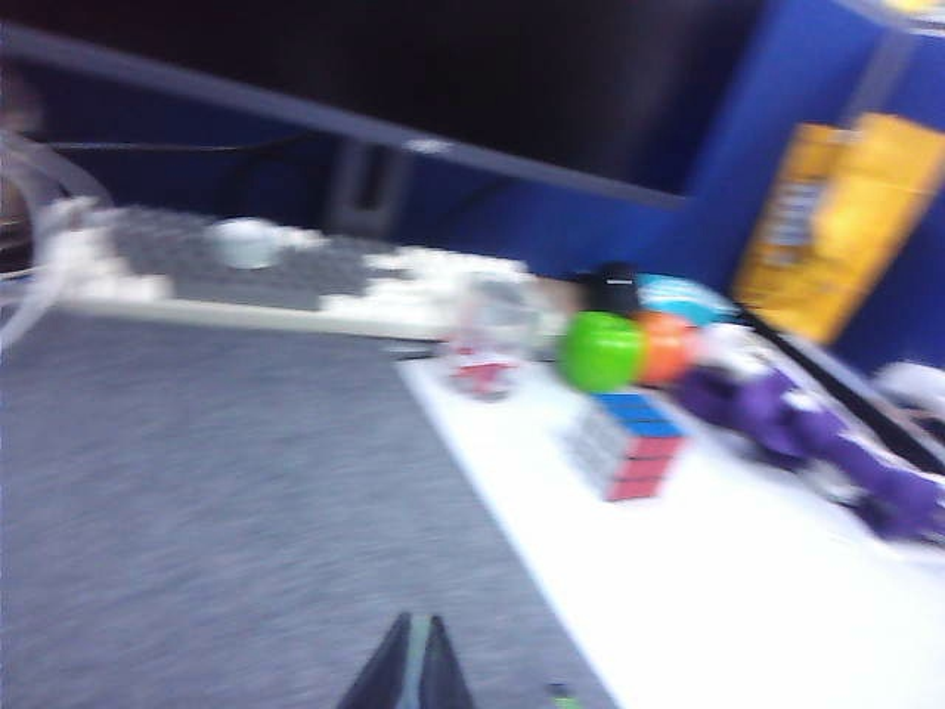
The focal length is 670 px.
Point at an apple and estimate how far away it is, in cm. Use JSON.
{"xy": [601, 346], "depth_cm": 60.7}
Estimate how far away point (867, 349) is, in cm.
86.2
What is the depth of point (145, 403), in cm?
38.6
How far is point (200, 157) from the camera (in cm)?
60.5
